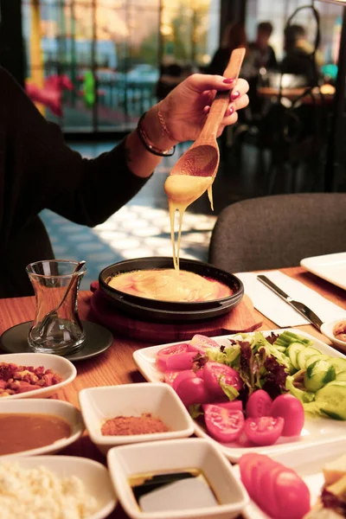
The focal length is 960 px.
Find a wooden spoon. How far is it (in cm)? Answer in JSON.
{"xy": [207, 137], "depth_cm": 125.9}
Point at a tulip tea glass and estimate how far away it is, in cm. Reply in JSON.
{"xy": [56, 306], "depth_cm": 109.4}
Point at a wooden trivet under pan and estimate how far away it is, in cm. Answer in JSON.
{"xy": [175, 329], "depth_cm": 113.7}
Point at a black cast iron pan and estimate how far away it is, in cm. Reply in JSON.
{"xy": [169, 307], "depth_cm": 113.6}
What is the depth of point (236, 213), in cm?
159.0
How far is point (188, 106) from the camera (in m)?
1.407
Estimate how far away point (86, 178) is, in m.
1.582
